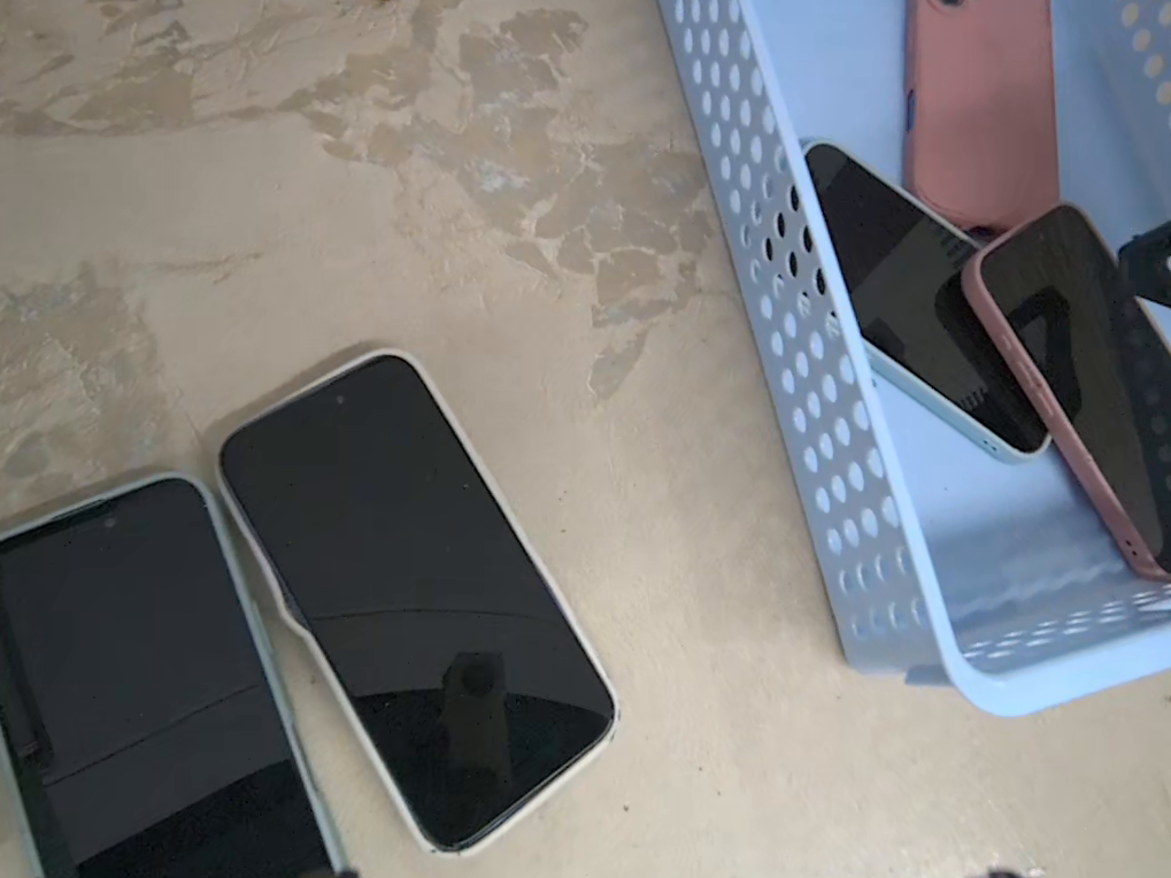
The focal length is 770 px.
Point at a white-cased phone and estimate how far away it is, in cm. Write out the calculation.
Location: (414, 602)
Opposite edges: (301, 390), (537, 804)
Span in the image = √((537 - 301)² + (804 - 390)²) = 477 px
Real span ≈ 14.7 cm
Depth = focal length × real span / span in the image = 770 × 14.7 / 477 = 23.7 cm
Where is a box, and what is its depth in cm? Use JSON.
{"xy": [796, 282], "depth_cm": 26.2}
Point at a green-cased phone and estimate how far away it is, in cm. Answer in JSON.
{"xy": [138, 734], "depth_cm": 22.1}
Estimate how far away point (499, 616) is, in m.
0.252
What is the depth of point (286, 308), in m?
0.276
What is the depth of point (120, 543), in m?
0.234
